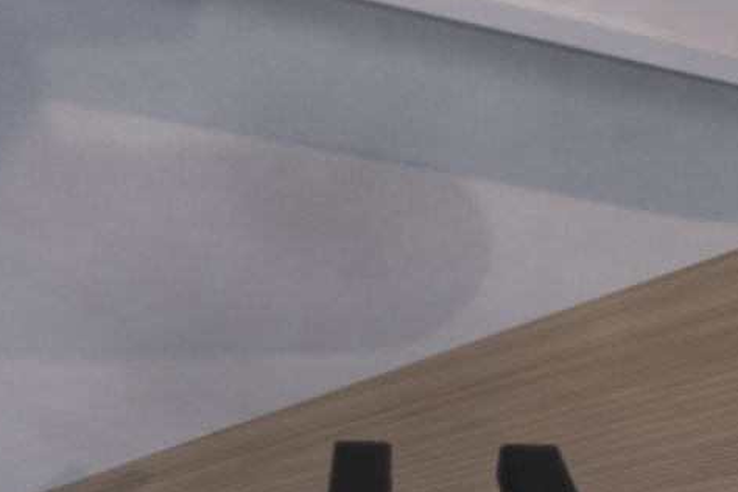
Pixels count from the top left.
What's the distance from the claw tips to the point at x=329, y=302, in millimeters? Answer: 78 millimeters
